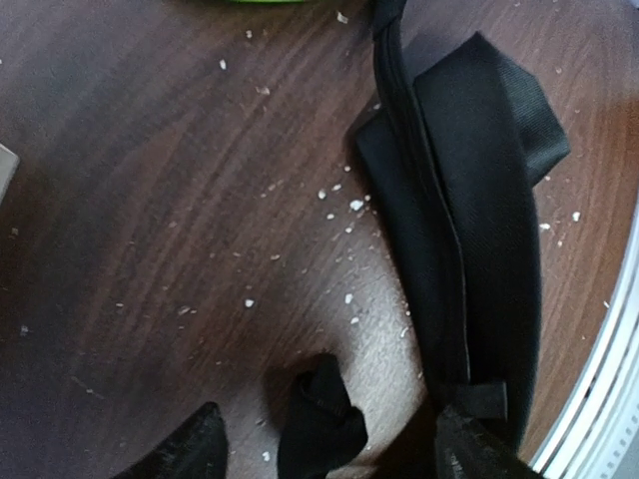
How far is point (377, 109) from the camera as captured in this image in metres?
0.149

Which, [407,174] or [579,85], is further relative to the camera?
[579,85]

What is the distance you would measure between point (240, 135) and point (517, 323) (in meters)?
0.134

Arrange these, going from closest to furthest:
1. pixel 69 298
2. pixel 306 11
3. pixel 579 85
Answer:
pixel 69 298 < pixel 306 11 < pixel 579 85

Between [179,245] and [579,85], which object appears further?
[579,85]

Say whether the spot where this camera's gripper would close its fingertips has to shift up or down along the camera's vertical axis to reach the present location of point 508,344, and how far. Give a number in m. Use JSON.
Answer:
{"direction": "up", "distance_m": 0.018}

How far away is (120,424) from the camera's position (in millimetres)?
120

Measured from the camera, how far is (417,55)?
0.155 metres

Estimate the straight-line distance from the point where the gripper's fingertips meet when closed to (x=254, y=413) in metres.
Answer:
0.055

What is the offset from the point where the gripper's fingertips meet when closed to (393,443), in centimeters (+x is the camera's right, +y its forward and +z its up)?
(3.1, 5.0, -4.1)

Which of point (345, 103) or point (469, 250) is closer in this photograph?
point (469, 250)

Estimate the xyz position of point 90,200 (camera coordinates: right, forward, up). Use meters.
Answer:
(-0.106, 0.123, 0.022)

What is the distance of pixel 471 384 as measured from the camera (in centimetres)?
11.7

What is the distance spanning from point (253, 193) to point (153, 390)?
0.097 m

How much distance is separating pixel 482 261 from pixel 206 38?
0.161 meters

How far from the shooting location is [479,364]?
4.57 inches

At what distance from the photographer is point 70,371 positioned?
117mm

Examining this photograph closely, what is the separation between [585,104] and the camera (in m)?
0.180

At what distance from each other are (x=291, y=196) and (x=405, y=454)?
136 mm

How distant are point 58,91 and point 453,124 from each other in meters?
0.190

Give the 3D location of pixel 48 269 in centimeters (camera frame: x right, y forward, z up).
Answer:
(-12.8, 11.8, -0.9)

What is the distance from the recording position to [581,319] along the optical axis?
0.168m

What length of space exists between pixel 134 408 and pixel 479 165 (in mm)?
178

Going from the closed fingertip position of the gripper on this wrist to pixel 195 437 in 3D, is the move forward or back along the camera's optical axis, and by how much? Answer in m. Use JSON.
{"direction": "back", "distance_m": 0.023}

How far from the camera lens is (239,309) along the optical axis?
13.4 centimetres

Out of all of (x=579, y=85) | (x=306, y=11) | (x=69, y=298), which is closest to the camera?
(x=69, y=298)

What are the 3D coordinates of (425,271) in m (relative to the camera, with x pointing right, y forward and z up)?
(0.041, 0.138, -0.010)
